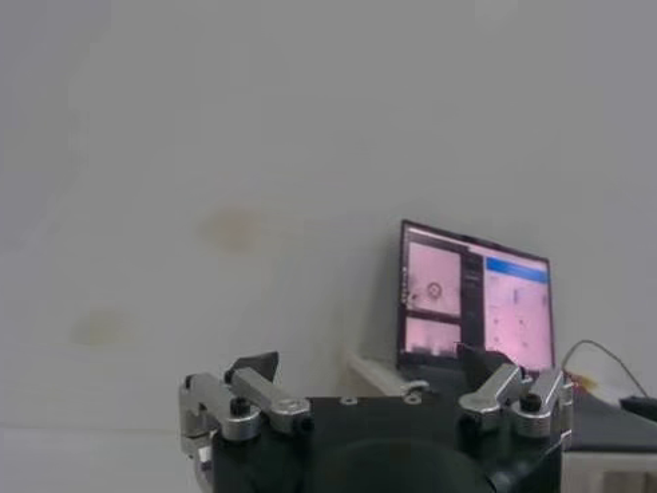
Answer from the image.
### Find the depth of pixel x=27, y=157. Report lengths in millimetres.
639 mm.

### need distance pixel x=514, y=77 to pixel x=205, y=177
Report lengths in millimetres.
662 mm.

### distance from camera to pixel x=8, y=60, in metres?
0.632 m.

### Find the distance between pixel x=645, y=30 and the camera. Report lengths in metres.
1.025 m.

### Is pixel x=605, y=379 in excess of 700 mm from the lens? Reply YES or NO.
YES.

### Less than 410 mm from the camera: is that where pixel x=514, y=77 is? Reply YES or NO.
NO.

